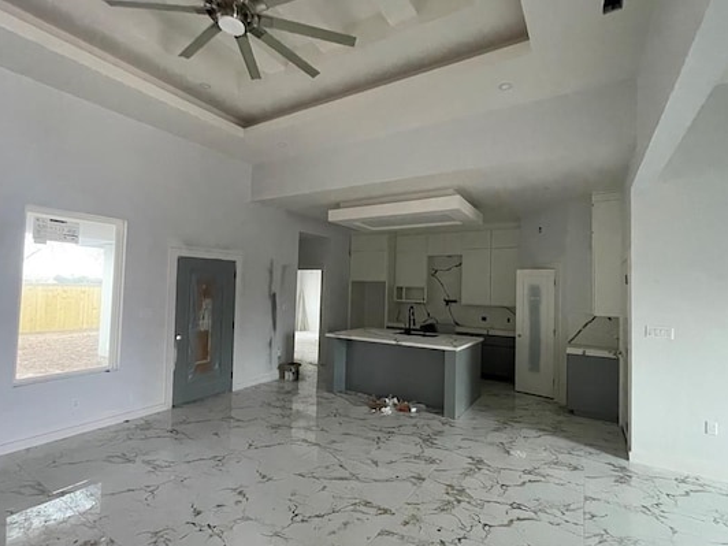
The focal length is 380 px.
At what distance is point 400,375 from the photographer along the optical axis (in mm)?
4910

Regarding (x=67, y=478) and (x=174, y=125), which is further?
(x=174, y=125)

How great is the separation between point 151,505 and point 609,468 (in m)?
3.49

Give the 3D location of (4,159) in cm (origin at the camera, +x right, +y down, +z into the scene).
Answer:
(-307, -98, 344)

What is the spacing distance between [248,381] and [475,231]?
443 cm

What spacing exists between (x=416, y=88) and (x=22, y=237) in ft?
12.2

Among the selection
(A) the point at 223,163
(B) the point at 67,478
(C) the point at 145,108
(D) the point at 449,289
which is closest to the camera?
(B) the point at 67,478

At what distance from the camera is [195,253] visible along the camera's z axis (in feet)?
16.0

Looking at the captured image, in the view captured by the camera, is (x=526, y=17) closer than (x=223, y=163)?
Yes

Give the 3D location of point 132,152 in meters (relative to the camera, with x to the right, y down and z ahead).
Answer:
(-2.50, -1.31, 4.27)

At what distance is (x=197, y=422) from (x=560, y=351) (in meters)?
4.57

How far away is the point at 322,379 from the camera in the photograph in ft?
19.9

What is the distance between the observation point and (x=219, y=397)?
5088mm

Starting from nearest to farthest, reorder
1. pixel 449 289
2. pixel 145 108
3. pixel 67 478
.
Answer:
1. pixel 67 478
2. pixel 145 108
3. pixel 449 289

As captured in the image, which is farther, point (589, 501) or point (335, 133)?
point (335, 133)

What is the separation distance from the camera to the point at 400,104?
3.61 meters

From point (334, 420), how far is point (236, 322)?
215 centimetres

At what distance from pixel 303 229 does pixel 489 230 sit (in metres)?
3.21

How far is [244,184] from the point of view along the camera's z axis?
18.0ft

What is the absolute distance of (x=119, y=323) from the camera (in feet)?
13.7

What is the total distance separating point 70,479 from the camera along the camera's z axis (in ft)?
9.71

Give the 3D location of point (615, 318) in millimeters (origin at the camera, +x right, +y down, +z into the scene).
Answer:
(3084, 552, 4434)

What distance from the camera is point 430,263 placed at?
287 inches
